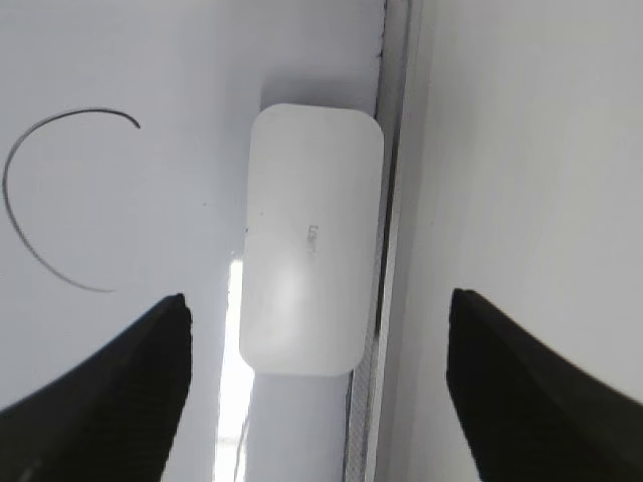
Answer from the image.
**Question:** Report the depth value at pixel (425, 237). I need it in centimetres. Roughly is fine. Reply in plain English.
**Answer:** From the lens, pixel (425, 237) is about 26 cm away.

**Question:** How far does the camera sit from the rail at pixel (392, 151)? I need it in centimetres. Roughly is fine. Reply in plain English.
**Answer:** The z-distance from the camera to the rail at pixel (392, 151) is 25 cm.

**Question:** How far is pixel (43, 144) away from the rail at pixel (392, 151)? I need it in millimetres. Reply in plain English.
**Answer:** As the crow flies, pixel (43, 144) to the rail at pixel (392, 151) is 170 mm.

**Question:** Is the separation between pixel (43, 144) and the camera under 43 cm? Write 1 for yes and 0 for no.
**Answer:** 1

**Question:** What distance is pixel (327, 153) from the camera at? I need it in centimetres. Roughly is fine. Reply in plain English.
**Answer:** Pixel (327, 153) is at a depth of 25 cm.

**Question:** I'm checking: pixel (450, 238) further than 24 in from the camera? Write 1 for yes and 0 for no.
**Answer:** 0

